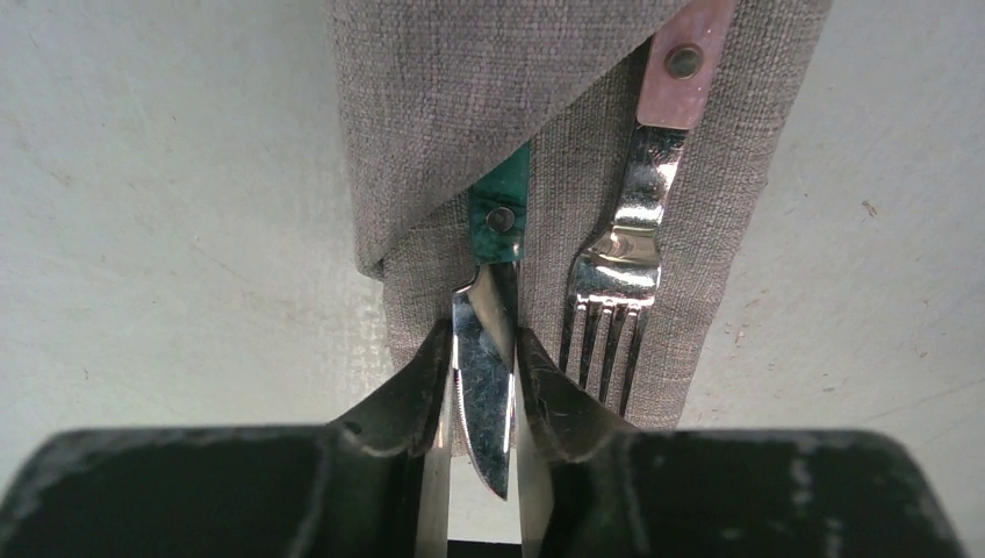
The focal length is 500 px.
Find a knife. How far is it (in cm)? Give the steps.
Pixel: (483, 301)
Endpoints: (452, 317), (517, 322)
Size in pixels = √((517 - 452)² + (322 - 317)²) = 65 px
Real size ≈ 1.7 cm
Depth = focal length × real size / size in pixels = 500 × 1.7 / 65 = 13.1 cm
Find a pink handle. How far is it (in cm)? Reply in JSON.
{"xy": [696, 29], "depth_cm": 8.6}
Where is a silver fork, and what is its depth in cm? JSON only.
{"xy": [613, 281], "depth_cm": 13.0}
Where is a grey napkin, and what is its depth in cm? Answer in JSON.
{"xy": [483, 74], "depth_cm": 8.7}
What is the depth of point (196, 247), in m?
0.138
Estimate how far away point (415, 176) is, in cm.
10.2
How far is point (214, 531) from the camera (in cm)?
3.0
